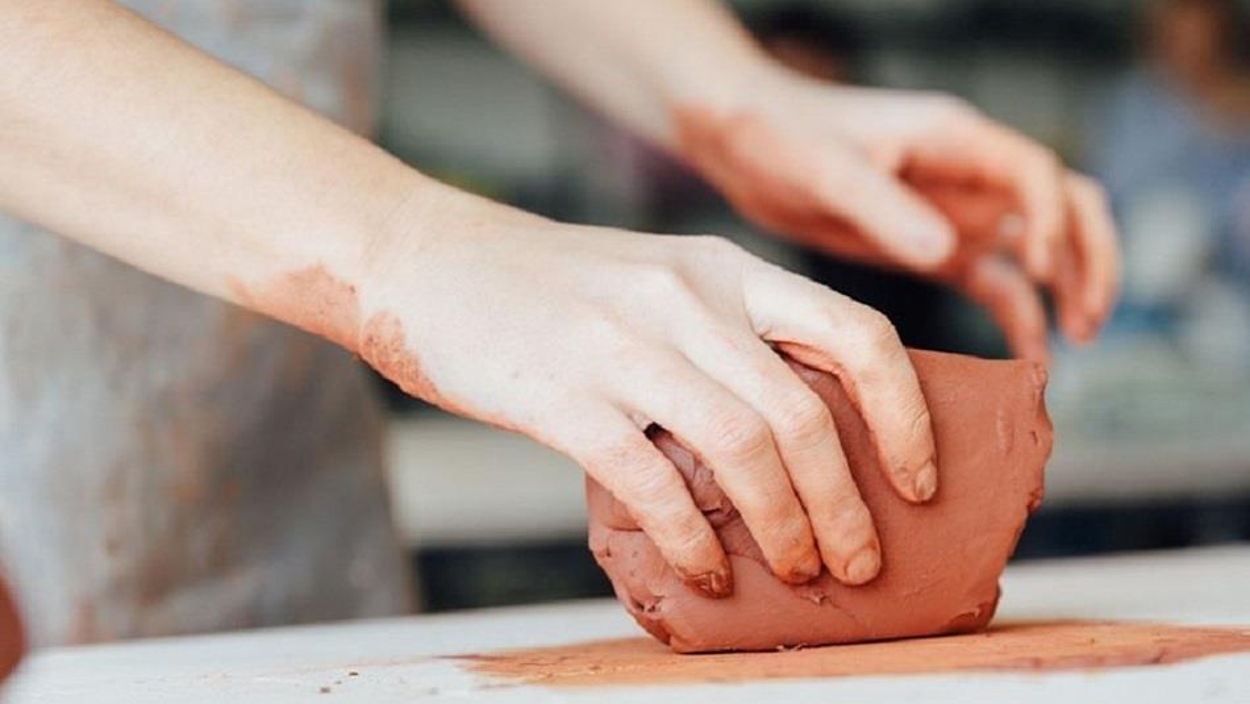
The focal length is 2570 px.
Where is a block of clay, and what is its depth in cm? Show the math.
Location: (911, 537)
Edges: (634, 616), (1049, 450)
Apparent size = √((1049 - 634)² + (616 - 450)²) = 447 px
Physical size ≈ 13.5 cm
Depth = focal length × physical size / apparent size = 2570 × 13.5 / 447 = 77.6 cm
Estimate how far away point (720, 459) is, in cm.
72.7
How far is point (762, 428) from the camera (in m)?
0.728
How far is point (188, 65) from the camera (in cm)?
78.1
